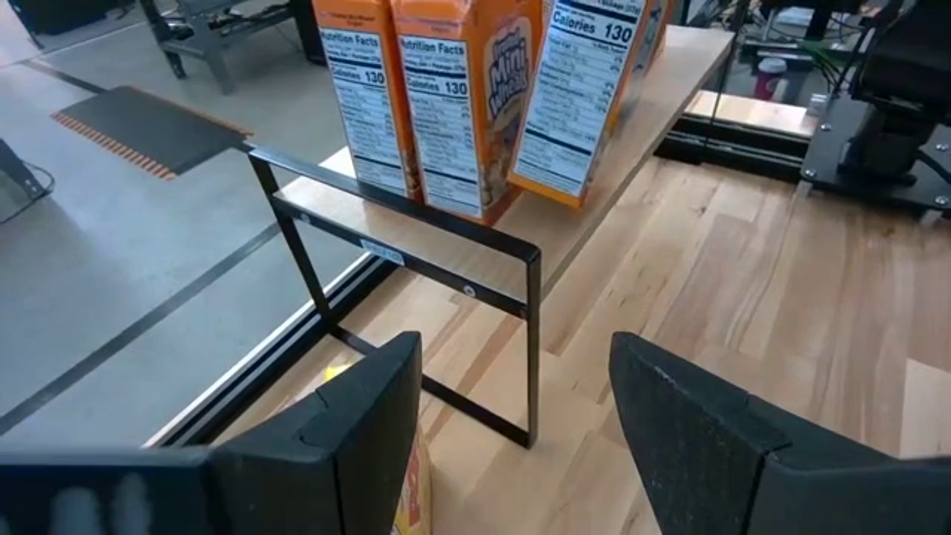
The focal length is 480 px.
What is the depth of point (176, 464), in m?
0.04
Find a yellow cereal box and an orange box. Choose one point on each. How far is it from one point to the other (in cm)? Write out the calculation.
Yellow cereal box: pixel (592, 57), depth ~ 20.4 cm
Orange box: pixel (358, 31), depth ~ 22.3 cm
Offset in the image plane ~ 10.6 cm
Depth offset = 22.3 - 20.4 = 1.9 cm
Total distance = sqrt(offset in the image plane**2 + depth offset**2) = sqrt(10.6**2 + 1.9**2) = 10.8 cm
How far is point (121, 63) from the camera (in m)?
3.61
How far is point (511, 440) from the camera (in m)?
0.34
